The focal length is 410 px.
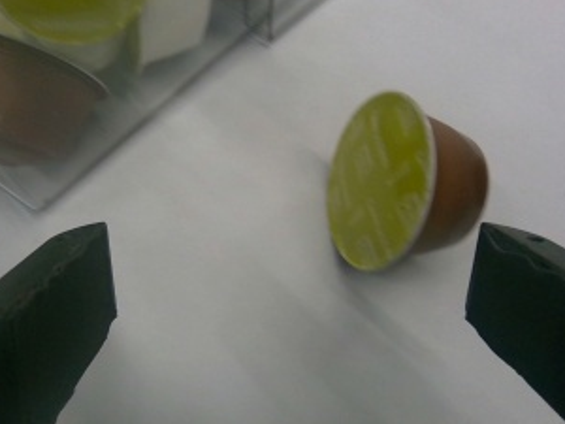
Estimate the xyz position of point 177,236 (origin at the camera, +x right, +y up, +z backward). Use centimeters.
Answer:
(-3.7, -0.9, -14.3)

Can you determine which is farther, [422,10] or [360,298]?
[422,10]

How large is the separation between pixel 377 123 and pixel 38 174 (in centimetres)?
11.7

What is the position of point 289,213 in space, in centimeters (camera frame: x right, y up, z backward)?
(0.2, -0.1, -15.0)

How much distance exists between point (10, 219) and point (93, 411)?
2.97 inches

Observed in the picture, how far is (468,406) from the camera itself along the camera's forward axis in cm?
12.6

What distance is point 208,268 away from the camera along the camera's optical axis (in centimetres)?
13.9

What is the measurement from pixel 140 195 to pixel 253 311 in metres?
0.060

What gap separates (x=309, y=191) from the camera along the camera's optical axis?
0.506 feet

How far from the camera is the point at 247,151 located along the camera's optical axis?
0.525 feet

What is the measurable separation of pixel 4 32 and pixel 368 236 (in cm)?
11.7

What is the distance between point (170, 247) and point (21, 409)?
0.085 m

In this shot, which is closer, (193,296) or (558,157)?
(193,296)

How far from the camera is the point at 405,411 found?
124 mm

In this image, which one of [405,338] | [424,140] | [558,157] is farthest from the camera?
[558,157]

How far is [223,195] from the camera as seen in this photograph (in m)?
0.151

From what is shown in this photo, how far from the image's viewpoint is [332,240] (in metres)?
0.146

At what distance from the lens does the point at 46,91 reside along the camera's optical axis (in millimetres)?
120

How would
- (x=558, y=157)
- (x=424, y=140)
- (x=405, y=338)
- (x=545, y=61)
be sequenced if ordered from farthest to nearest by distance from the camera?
(x=545, y=61) > (x=558, y=157) > (x=405, y=338) > (x=424, y=140)

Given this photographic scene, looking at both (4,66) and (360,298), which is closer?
(4,66)

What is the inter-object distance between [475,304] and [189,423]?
85 millimetres

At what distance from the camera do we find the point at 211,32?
18.3cm

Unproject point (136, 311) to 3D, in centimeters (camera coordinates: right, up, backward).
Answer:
(-4.8, -3.3, -13.1)
